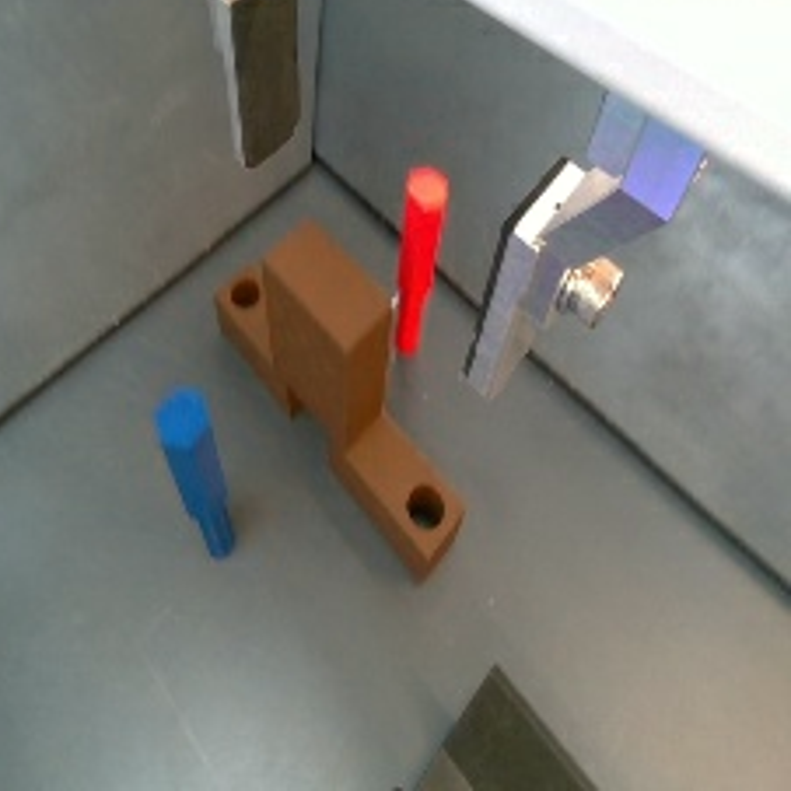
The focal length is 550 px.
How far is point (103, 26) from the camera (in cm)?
35.1
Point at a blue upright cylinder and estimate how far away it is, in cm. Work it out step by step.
Pixel: (197, 474)
Opposite edges: (175, 479), (220, 469)
Span in pixels = sqrt((220 - 175)**2 + (479 - 469)**2) = 46 px
True span ~ 1.9 cm
Depth = focal length * true span / span in pixels = 550 * 1.9 / 46 = 22.7 cm
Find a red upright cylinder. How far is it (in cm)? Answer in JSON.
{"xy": [421, 257], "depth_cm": 30.6}
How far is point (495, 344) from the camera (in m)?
0.129
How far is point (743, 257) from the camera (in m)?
0.272
